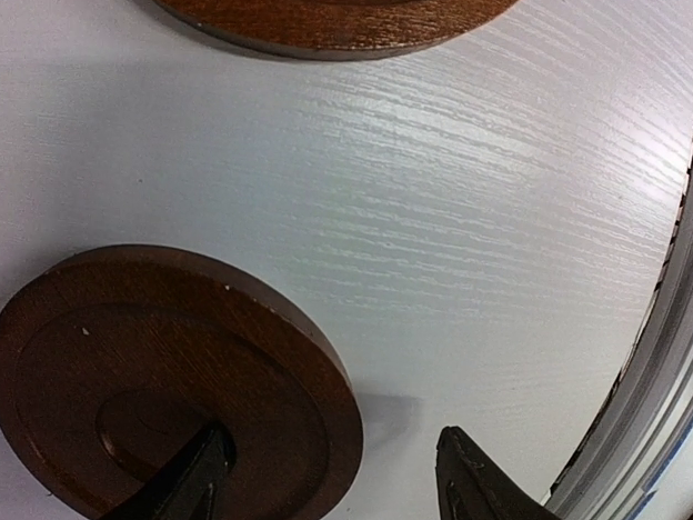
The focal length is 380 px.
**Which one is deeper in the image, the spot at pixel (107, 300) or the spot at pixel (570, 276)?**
the spot at pixel (570, 276)

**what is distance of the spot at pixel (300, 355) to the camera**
about 8.0 cm

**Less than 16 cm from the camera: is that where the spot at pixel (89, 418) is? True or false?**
true

